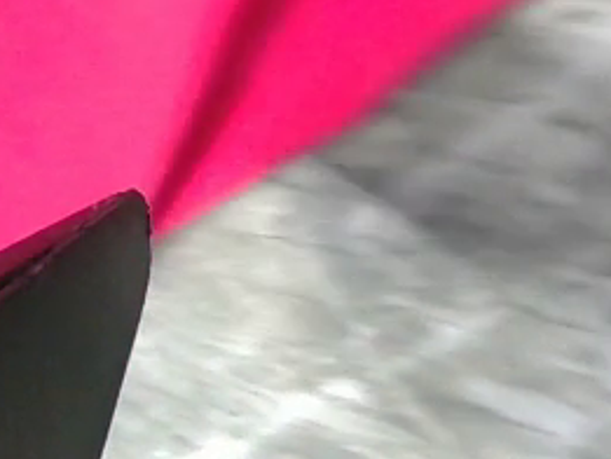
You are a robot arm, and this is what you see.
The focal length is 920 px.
How far from the camera would you say the spot at column 385, row 457 is?
A. 13.6 cm B. 8.8 cm C. 21.0 cm
C.
Distance between the spot at column 591, row 141 and the spot at column 385, row 457 please
A. 9.6 cm B. 5.0 cm C. 18.4 cm
A.
Distance of the spot at column 293, row 310 from the lens?
A. 74.1 cm B. 143.0 cm C. 38.4 cm D. 19.9 cm
D.
Please report the distance between the lens and the spot at column 204, row 193.
A. 29.2 cm B. 18.8 cm
B.
At what distance from the camera does the spot at column 15, row 160 appear?
A. 41.8 cm B. 20.5 cm
B.
Does the spot at column 120, row 165 lie beyond 30 cm of the camera?
A. No B. Yes
A.
Which of these is closer to the viewer: the spot at column 591, row 141 or the spot at column 24, row 453?
A. the spot at column 24, row 453 B. the spot at column 591, row 141
A.
